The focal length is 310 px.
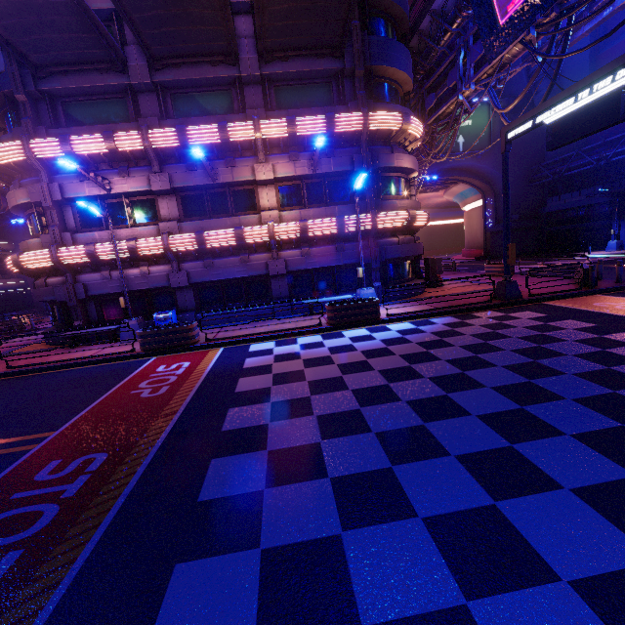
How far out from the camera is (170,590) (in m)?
3.10

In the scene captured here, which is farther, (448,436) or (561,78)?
(561,78)

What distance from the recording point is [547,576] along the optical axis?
281 cm

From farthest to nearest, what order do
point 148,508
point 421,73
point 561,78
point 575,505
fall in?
point 561,78
point 421,73
point 148,508
point 575,505

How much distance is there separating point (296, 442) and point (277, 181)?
14.1 m

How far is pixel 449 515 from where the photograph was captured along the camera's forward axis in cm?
357

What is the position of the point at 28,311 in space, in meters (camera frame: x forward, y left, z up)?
(36.94, 33.53, 0.17)

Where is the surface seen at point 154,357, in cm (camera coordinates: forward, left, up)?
(1209, 610, -176)

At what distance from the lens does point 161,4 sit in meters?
11.5

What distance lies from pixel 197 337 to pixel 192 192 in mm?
7816

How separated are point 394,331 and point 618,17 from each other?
46.9 meters

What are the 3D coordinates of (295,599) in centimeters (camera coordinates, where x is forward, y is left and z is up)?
(288, 16, -264)

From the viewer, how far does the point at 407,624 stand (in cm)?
258

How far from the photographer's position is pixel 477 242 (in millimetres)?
48594

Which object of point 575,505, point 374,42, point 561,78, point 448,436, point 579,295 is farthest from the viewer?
point 561,78

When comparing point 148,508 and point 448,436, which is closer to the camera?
point 148,508

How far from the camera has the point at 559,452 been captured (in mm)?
4352

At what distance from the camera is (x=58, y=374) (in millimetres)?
11391

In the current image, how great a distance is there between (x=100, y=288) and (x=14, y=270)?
4677mm

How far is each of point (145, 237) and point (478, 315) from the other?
51.5ft

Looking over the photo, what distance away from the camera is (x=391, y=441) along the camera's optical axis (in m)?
5.05

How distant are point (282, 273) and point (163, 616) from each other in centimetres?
1434

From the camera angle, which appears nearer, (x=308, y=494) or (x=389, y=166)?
(x=308, y=494)
